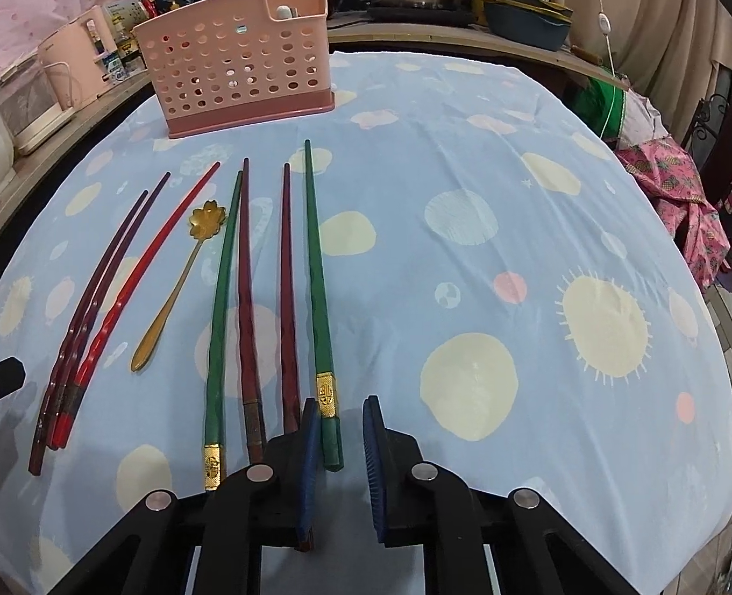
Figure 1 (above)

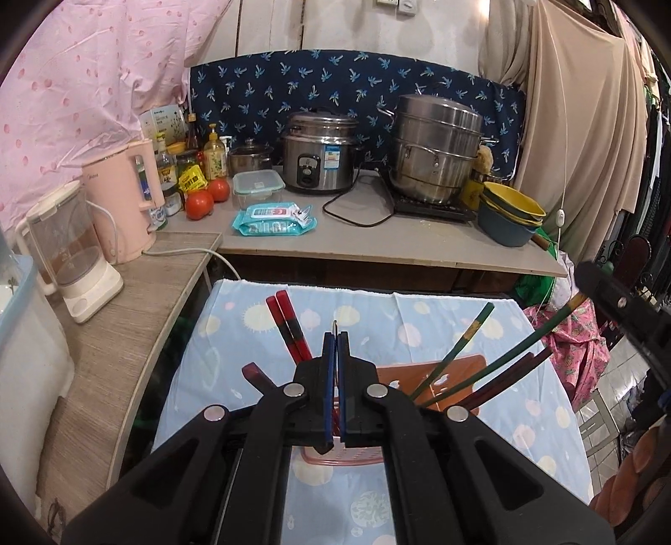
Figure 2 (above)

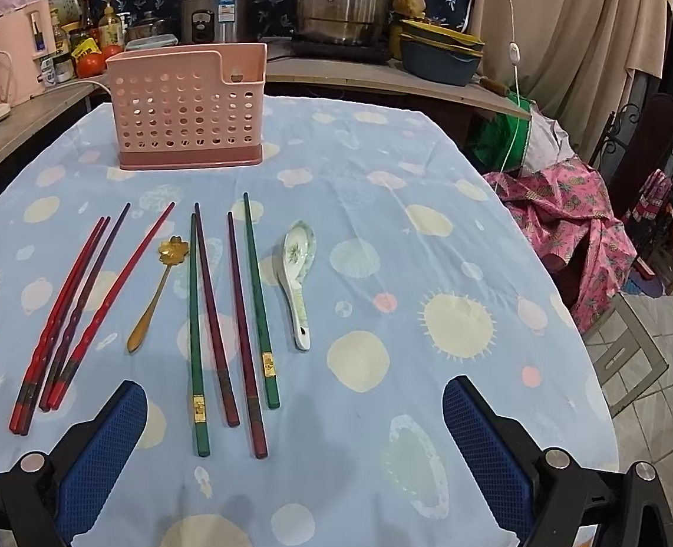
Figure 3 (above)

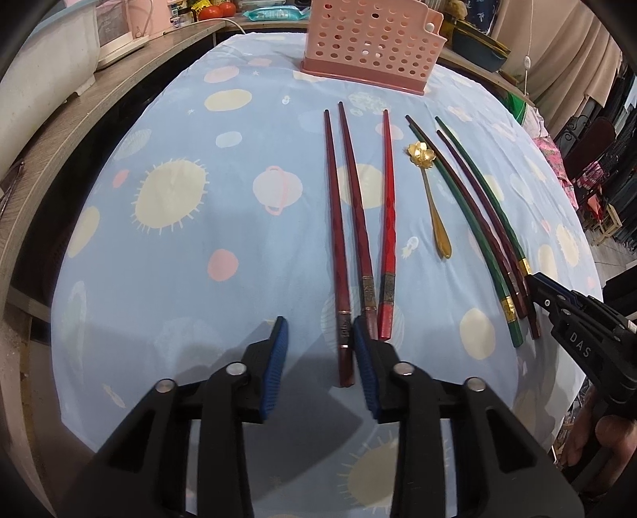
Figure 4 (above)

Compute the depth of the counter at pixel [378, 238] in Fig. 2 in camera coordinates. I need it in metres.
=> 0.628 metres
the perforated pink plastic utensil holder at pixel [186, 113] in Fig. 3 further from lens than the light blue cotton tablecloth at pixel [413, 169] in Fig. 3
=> nope
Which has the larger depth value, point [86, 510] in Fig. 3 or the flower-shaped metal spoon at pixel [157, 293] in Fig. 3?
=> the flower-shaped metal spoon at pixel [157, 293] in Fig. 3
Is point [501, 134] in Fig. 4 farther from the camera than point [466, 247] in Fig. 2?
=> nope
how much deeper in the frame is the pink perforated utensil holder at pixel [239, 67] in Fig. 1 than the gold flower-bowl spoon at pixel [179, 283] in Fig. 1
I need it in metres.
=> 0.070 metres
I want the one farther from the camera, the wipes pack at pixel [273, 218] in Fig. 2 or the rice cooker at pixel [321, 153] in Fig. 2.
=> the rice cooker
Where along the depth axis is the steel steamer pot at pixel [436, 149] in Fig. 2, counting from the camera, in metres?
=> 0.618 metres
